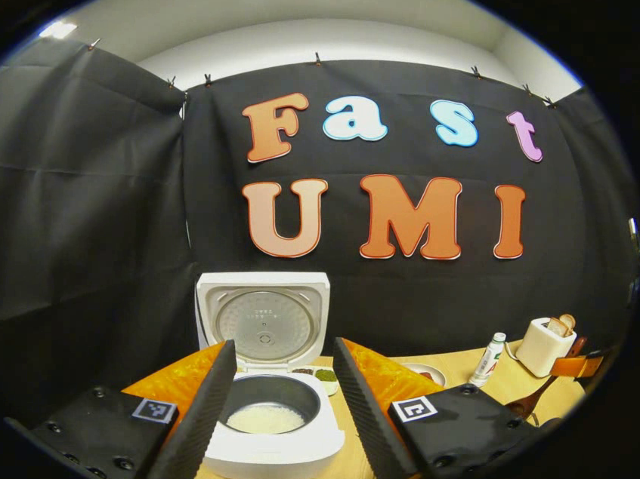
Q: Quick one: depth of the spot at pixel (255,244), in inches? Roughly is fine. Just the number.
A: 36
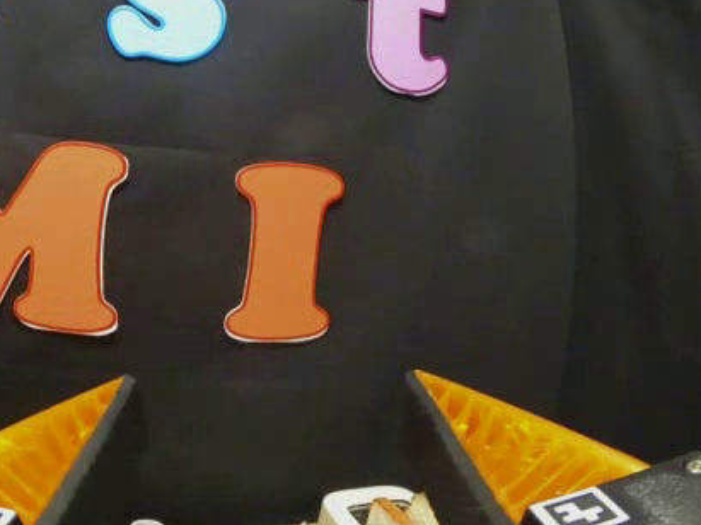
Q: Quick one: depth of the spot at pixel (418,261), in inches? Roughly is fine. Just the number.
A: 35
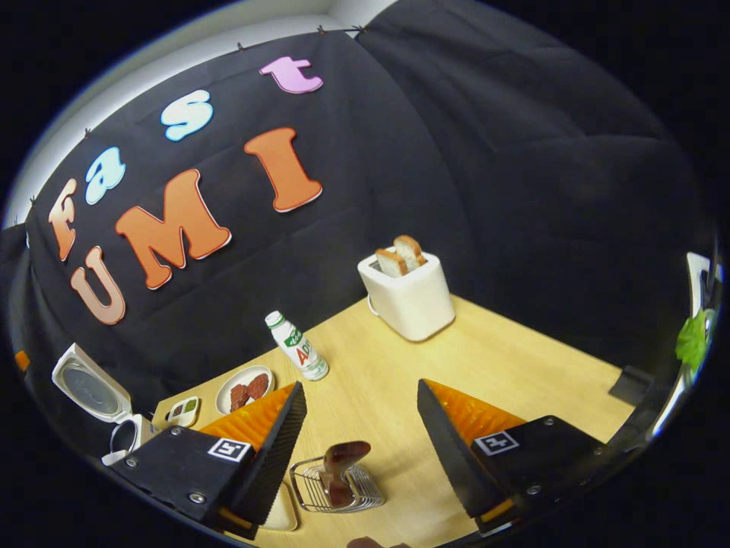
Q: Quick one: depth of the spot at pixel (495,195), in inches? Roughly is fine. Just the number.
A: 27
